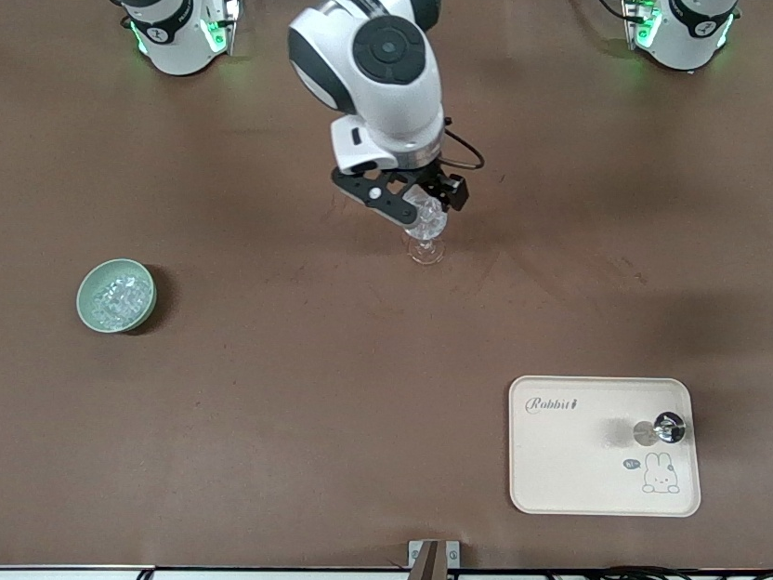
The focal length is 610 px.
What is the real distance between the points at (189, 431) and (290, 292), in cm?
29.0
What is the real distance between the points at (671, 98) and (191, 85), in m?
0.998
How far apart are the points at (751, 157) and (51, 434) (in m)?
1.375
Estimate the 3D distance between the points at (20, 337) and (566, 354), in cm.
97.6
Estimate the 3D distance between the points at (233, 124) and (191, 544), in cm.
78.0
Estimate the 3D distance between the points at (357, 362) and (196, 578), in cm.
41.7
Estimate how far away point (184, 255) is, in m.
1.157
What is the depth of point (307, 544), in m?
0.974
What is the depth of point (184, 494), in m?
1.002
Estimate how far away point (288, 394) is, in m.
1.061
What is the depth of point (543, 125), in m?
1.234
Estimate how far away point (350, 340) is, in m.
1.090
